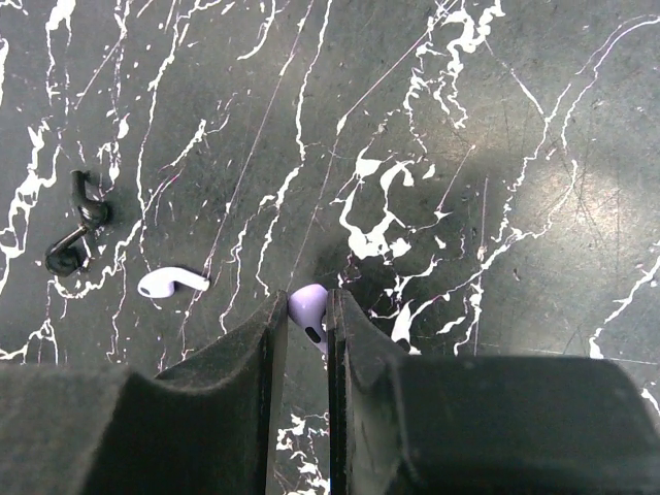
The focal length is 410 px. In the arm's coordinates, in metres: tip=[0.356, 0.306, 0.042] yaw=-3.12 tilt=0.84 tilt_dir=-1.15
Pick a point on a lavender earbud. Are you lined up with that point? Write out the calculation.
Lavender earbud: at (309, 311)
Going straight down, the gripper lands at: (308, 297)
Error right in the picture ≈ 0.003 m
Error up in the picture ≈ -0.004 m
Picture right, in the arm's axes = (cos(yaw), sin(yaw)) = (cos(-3.12), sin(-3.12)) = (-1.000, -0.022)
Picture up, in the arm's axes = (-sin(yaw), cos(yaw)) = (0.022, -1.000)
Move = error right · picture right + error up · picture up = 0.003 · (-1.000, -0.022) + (-0.004) · (0.022, -1.000) = (-0.003, 0.004) m
Goal = tip + move = (0.356, 0.306) + (-0.003, 0.004) = (0.353, 0.310) m
Length of the move = √((-0.003)² + 0.004²) = 0.005 m
Lined up (within 0.02 m)? 0.005 < 0.02, so yes
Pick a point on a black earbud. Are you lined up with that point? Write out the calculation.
Black earbud: at (93, 212)
Going straight down, the gripper lands at: (308, 297)
Error right in the picture ≈ -0.122 m
Error up in the picture ≈ 0.029 m
Picture right, in the arm's axes = (cos(yaw), sin(yaw)) = (cos(-3.12), sin(-3.12)) = (-1.000, -0.022)
Picture up, in the arm's axes = (-sin(yaw), cos(yaw)) = (0.022, -1.000)
Move = error right · picture right + error up · picture up = -0.122 · (-1.000, -0.022) + 0.029 · (0.022, -1.000) = (0.123, -0.026) m
Goal = tip + move = (0.356, 0.306) + (0.123, -0.026) = (0.479, 0.280) m
Length of the move = √(0.123² + (-0.026)²) = 0.126 m
Lined up (within 0.02 m)? 0.126 ≥ 0.02, so no
